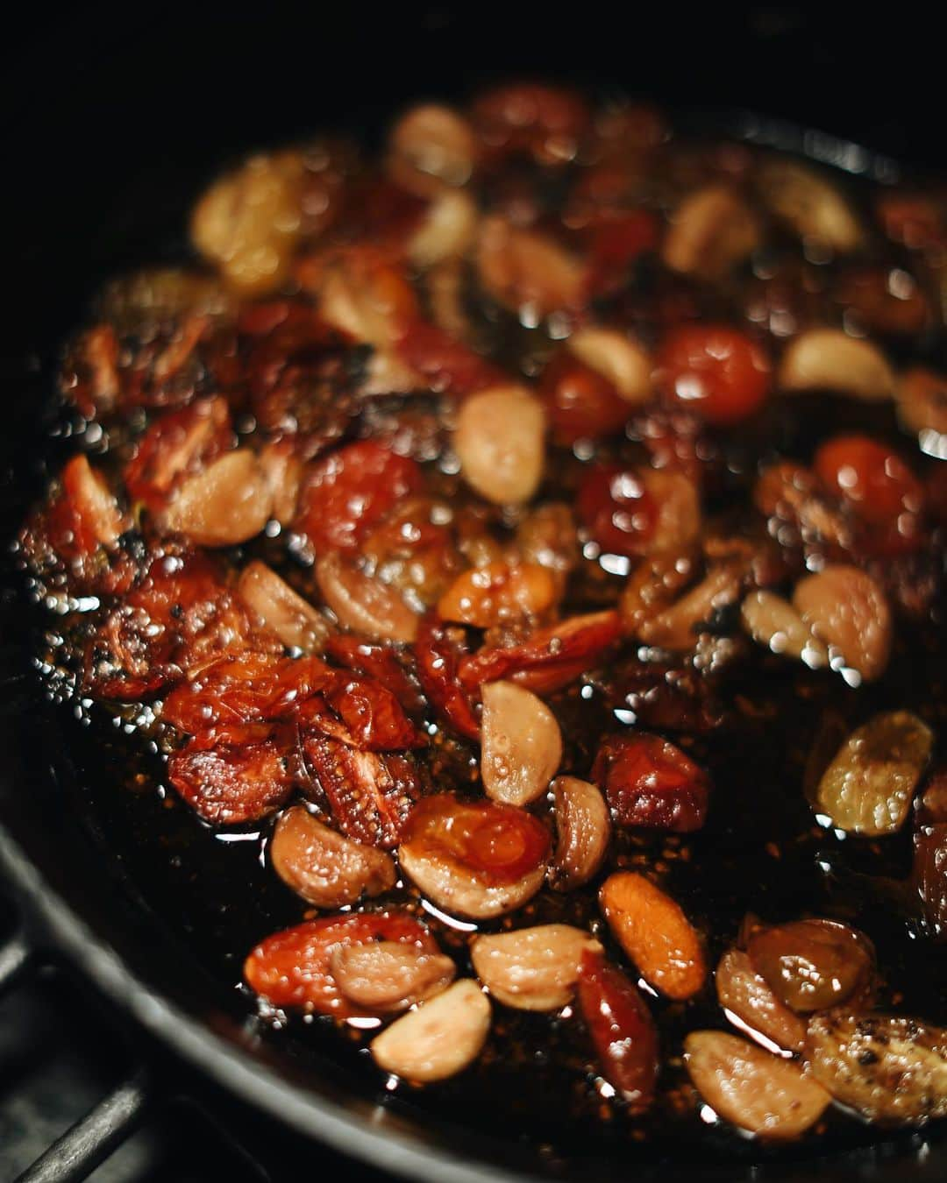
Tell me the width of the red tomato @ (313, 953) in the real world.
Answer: About 0.020 meters
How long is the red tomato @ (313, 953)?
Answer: About 0.035 meters
